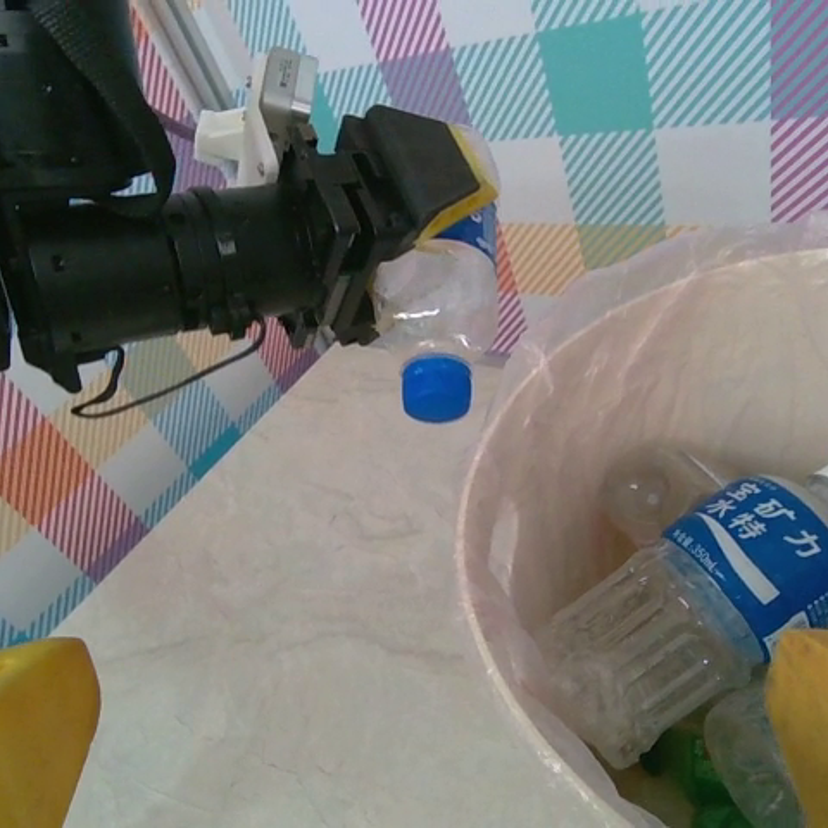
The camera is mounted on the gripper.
Query: Is the claw currently positioned left of the beige bin at (770,349)?
Result: yes
Query: Going by the photo, to move the beige bin at (770,349) to where the blue cap at (437,380) is, would you go right or left?
Result: left
